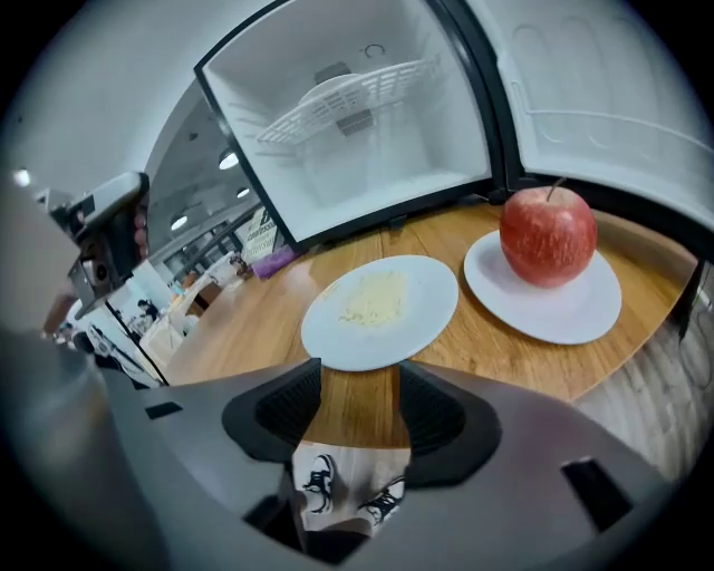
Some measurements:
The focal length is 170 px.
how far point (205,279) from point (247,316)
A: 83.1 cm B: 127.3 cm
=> B
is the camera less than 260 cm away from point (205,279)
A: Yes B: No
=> A
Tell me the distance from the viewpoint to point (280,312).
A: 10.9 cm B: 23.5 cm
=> B
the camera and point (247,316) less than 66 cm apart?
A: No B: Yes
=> B
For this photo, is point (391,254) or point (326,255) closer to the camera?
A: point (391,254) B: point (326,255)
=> A
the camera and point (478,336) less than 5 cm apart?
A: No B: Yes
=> A
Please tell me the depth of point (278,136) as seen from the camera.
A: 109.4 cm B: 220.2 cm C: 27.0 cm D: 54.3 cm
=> C
